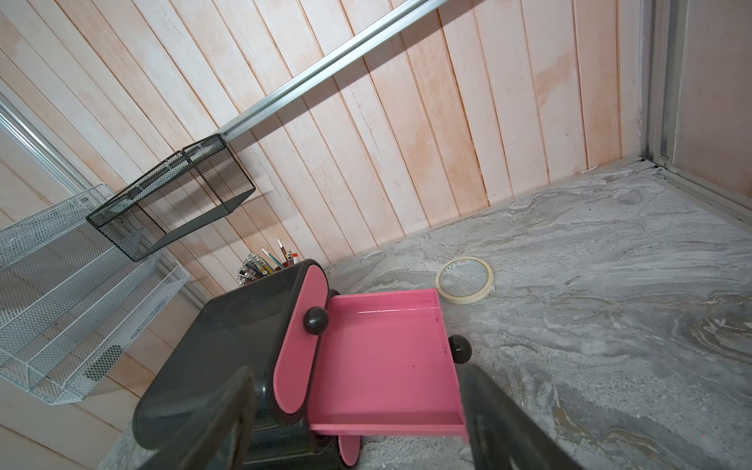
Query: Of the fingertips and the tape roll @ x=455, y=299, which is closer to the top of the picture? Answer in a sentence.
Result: The tape roll @ x=455, y=299 is nearer the top of the picture than the fingertips.
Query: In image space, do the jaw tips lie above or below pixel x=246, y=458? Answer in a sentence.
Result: In the picture, the jaw tips are above pixel x=246, y=458.
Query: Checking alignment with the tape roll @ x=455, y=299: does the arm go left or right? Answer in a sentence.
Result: To line up with the tape roll, the gripper must shift right.
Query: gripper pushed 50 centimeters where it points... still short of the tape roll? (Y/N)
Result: N
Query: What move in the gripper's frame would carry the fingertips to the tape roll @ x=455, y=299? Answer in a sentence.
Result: The hand-frame displacement from the fingertips to the tape roll @ x=455, y=299 is 15.1 centimeters right, 19.3 centimeters down and 27.3 centimeters forward.
